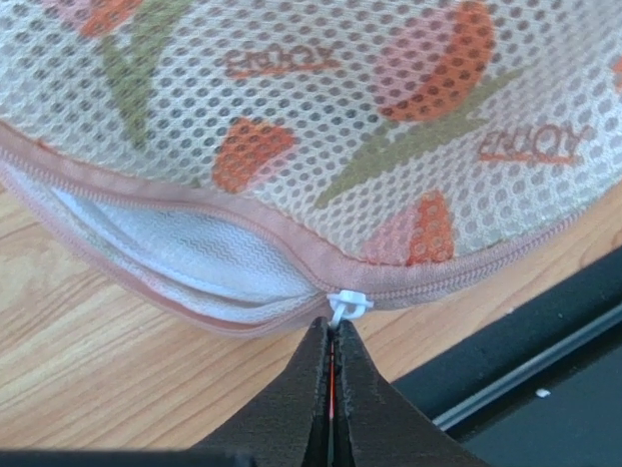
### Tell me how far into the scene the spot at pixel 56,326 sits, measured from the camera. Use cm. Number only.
18.3

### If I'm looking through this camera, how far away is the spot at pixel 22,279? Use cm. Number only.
18.1

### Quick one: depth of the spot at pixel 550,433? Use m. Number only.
0.198

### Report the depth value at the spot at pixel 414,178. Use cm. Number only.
14.4

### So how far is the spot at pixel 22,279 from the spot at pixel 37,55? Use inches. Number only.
2.9

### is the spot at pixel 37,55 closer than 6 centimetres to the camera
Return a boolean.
false

